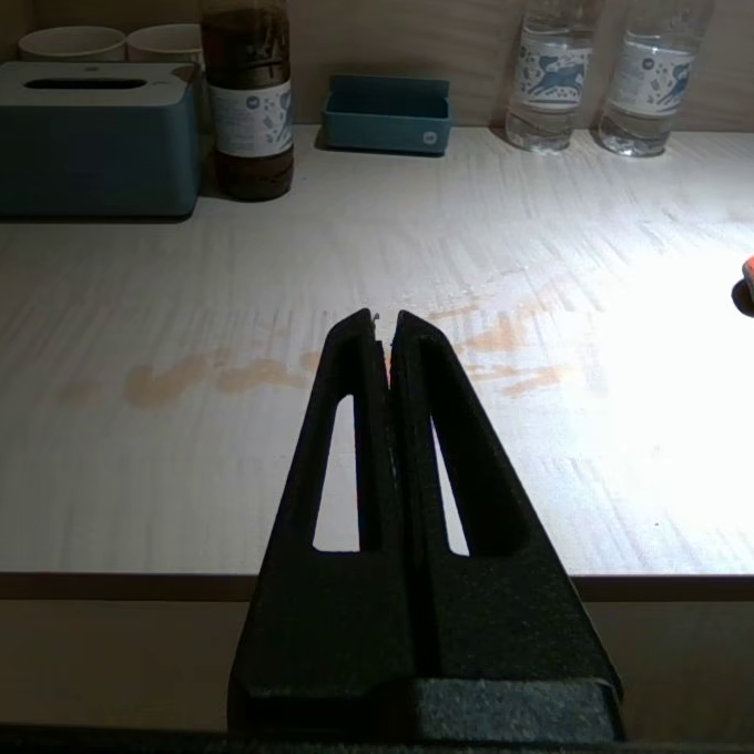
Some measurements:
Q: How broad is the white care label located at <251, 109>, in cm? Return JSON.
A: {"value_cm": 6}
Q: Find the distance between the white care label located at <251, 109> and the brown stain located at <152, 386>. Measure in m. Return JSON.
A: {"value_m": 0.24}
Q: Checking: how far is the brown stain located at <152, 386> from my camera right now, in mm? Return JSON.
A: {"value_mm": 405}
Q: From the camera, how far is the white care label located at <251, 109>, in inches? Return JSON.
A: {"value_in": 21}
